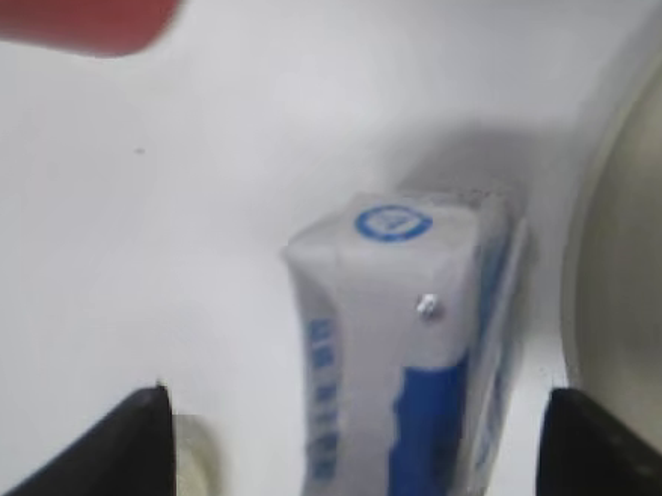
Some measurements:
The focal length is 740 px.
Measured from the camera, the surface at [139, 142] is 24 centimetres away.
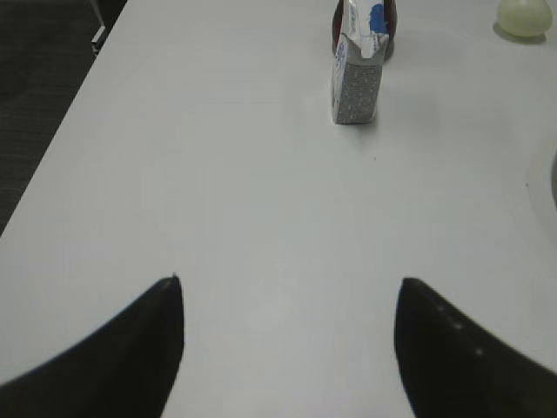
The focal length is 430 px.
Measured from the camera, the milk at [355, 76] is 37 centimetres away.
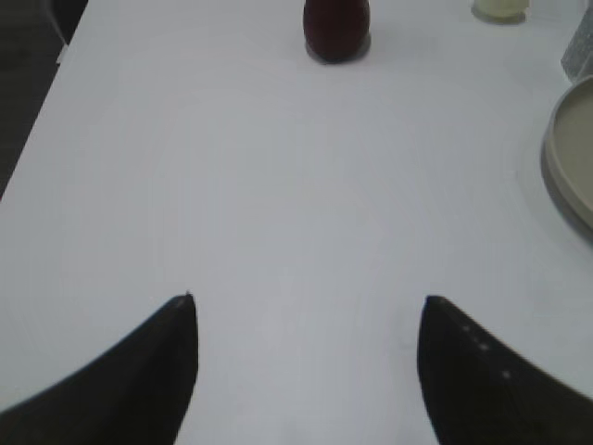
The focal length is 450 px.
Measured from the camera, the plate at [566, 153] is 40 centimetres away.
